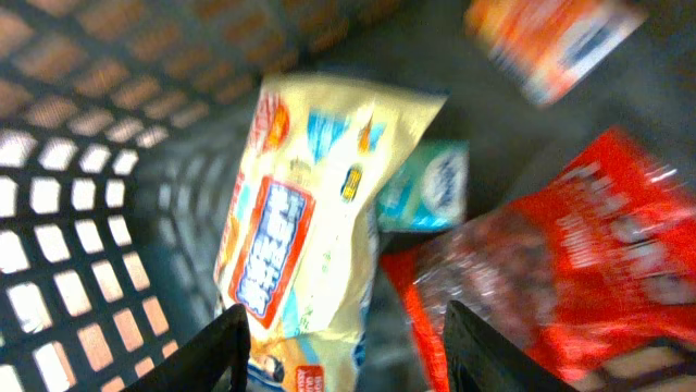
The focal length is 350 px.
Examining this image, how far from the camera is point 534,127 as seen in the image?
0.724 ft

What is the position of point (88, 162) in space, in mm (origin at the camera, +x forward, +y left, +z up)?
(229, 171, 22)

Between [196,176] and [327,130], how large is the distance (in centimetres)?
13.8

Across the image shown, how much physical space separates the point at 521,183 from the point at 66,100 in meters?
0.261

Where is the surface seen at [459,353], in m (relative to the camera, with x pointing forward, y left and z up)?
(0.082, -0.026, -0.036)

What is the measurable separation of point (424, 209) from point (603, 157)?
10.8 cm

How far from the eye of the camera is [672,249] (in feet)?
0.561

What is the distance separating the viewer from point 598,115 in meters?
0.213

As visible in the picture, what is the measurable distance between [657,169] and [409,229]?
13.7cm

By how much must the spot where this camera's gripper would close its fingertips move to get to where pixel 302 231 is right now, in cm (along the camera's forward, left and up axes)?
(9.9, 2.5, 1.5)

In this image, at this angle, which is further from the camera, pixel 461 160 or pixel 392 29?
pixel 392 29

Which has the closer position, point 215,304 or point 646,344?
point 646,344

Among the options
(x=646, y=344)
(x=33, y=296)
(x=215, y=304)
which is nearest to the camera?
(x=646, y=344)

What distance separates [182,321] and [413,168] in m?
0.208

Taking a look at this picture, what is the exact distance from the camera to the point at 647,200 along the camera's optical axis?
7.25 inches

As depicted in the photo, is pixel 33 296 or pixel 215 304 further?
pixel 215 304

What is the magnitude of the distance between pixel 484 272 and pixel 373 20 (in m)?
0.166

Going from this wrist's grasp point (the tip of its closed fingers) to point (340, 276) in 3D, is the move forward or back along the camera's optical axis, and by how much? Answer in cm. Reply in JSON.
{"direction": "forward", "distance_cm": 9.1}

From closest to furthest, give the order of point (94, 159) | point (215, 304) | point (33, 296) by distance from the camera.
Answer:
point (33, 296) < point (94, 159) < point (215, 304)

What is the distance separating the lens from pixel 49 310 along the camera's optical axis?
0.198 metres

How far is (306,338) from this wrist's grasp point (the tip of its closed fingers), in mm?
117

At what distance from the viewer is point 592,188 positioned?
199 mm

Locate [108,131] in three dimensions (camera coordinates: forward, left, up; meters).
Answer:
(0.218, 0.150, 0.041)

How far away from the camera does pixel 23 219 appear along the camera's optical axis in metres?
0.202

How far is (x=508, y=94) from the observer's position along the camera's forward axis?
0.223 meters

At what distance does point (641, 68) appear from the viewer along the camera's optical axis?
200 mm

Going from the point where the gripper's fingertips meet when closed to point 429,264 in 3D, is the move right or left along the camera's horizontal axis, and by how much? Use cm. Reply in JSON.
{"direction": "right", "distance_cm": 4.7}
